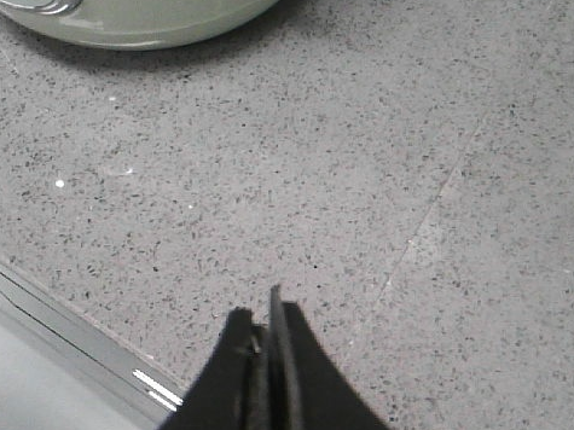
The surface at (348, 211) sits 12.7in from the camera.
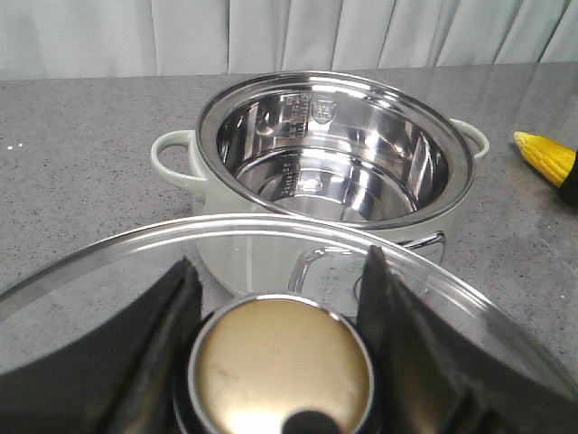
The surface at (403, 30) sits 31.5in from the camera.
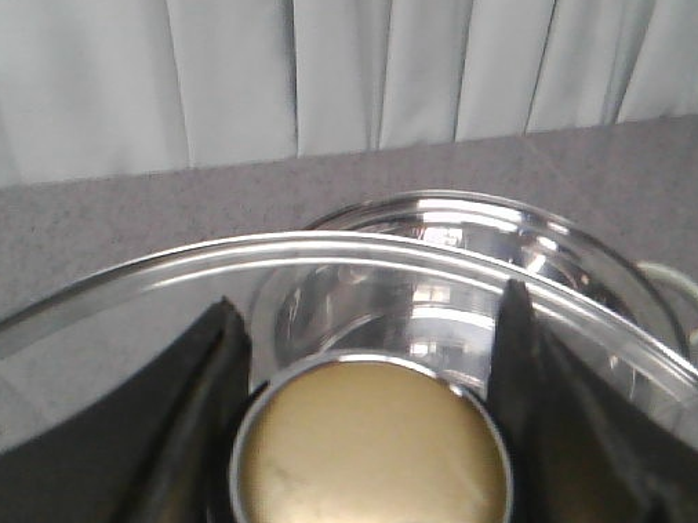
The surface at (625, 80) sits 31.6in from the camera.
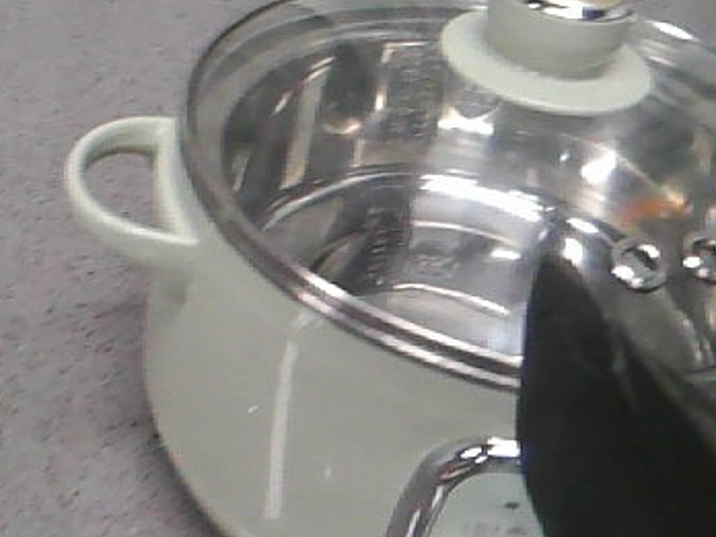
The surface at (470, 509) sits 11.2in from the camera.
